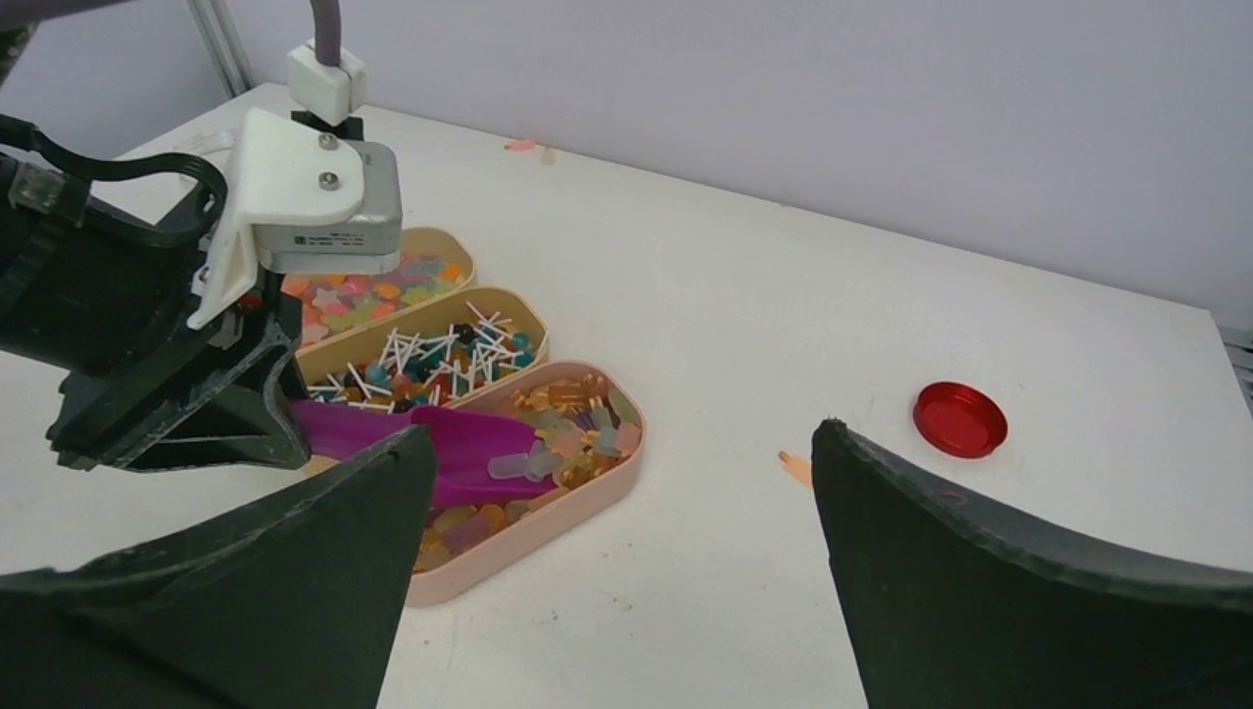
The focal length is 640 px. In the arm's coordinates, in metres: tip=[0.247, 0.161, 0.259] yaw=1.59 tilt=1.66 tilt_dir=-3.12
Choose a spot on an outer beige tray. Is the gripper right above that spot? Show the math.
Outer beige tray: pixel (436, 584)
Spot straight below the gripper: below the image
Gap right in the image ≈ -0.098 m
Gap up in the image ≈ 0.064 m
Image right, in the arm's axes = (cos(yaw), sin(yaw)) = (cos(1.59), sin(1.59)) = (-0.019, 1.000)
Image up, in the arm's axes = (-sin(yaw), cos(yaw)) = (-1.000, -0.019)
Move = gap right × image right + gap up × image up = -0.098 × (-0.019, 1.000) + 0.064 × (-1.000, -0.019) = (-0.062, -0.099) m
Target = tip + move = (0.247, 0.161) + (-0.062, -0.099) = (0.185, 0.062) m
Distance to move = √((-0.062)² + (-0.099)²) = 0.117 m
Lined up (within 0.02 m)? 0.117 ≥ 0.02, so no
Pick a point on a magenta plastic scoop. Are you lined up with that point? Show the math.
Magenta plastic scoop: pixel (472, 436)
Spot straight below the gripper: below the image
Gap right in the image ≈ -0.091 m
Gap up in the image ≈ 0.151 m
Image right, in the arm's axes = (cos(yaw), sin(yaw)) = (cos(1.59), sin(1.59)) = (-0.019, 1.000)
Image up, in the arm's axes = (-sin(yaw), cos(yaw)) = (-1.000, -0.019)
Move = gap right × image right + gap up × image up = -0.091 × (-0.019, 1.000) + 0.151 × (-1.000, -0.019) = (-0.149, -0.094) m
Target = tip + move = (0.247, 0.161) + (-0.149, -0.094) = (0.098, 0.067) m
Distance to move = √((-0.149)² + (-0.094)²) = 0.176 m
Lined up (within 0.02 m)? 0.176 ≥ 0.02, so no
